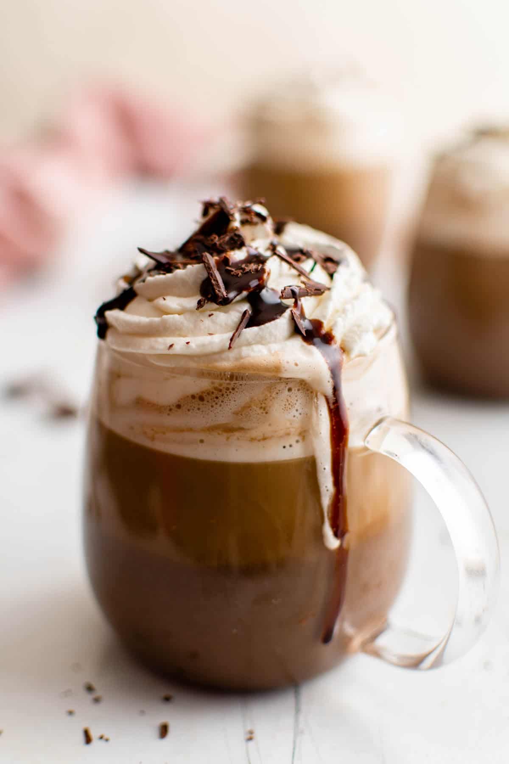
Say whether the chocolate shaving seen at 289,259 is located less than 20 cm from the camera that shot this.
Answer:
no
how far apart the whipped cream swirl seen at 252,312 and the chocolate shaving seen at 289,259
Answer:
Somewhere around 2.5 cm.
What's the range from the camera to the layered coffee drink seen at 245,454?
Answer:
About 34.6 cm from the camera.
Quick one: depth of pixel 107,409?
Answer:
Roughly 36.8 cm from the viewpoint.
Where along the depth axis is pixel 295,480, counting from the camera?
Answer:
34.9 cm from the camera.
depth from camera for the whipped cream swirl seen at 252,312
Answer:
The whipped cream swirl seen at 252,312 sits about 34.7 cm away.
Length of the straight line joining pixel 295,480 and pixel 364,411?
Answer:
I get 2.7 cm.
